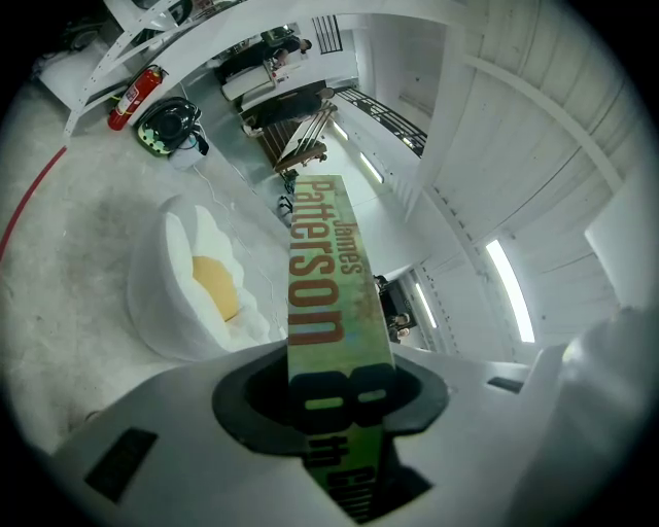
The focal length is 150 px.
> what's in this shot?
A fisheye wrist view of a gripper holding a green James Patterson book in a white workshop-like room, with a white bucket-shaped seat and a fire extinguisher in view.
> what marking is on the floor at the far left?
a curved red line
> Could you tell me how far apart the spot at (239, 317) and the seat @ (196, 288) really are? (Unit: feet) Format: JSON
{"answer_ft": 1.7}
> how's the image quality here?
It's bright but a bit soft, with strong fisheye distortion and dark corners.
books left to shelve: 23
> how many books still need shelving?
There are 23 books left to shelve.
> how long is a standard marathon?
about 42.2 km
